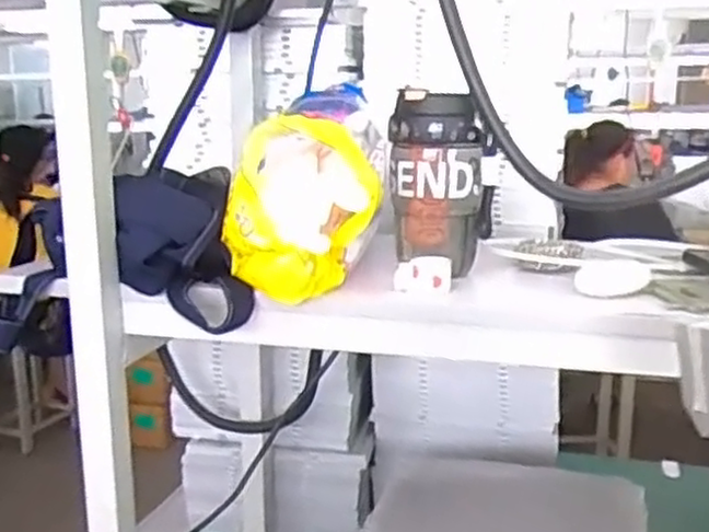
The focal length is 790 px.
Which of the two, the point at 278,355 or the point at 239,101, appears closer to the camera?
the point at 239,101

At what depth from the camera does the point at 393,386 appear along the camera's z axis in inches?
43.01

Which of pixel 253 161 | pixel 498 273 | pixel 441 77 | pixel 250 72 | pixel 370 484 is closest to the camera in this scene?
pixel 253 161

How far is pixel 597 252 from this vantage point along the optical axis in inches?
29.27

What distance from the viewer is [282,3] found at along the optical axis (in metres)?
0.913

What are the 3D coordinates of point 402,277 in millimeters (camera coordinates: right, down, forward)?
(39, 9, 645)

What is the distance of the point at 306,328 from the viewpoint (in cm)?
67.0

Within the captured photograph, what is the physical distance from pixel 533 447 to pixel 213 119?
611 mm

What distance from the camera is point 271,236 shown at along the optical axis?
61.6 cm

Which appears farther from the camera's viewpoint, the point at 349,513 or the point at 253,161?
the point at 349,513

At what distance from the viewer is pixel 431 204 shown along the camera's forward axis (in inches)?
26.74

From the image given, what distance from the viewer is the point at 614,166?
2446mm

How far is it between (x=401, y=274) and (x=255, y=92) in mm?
384

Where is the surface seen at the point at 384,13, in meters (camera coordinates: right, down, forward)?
(0.036, -0.304, 0.954)

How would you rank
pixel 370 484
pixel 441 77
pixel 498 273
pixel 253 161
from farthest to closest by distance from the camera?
pixel 370 484 → pixel 441 77 → pixel 498 273 → pixel 253 161

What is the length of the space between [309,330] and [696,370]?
1.153ft

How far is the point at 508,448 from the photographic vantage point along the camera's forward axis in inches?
42.27

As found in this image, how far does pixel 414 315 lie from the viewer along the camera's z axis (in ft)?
2.177

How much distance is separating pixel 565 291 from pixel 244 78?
0.462m

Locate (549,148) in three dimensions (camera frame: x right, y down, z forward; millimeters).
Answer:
(241, -145, 971)

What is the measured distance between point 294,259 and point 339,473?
20.75 inches

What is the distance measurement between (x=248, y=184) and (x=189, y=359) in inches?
19.52

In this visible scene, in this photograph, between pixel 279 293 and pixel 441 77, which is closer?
pixel 279 293
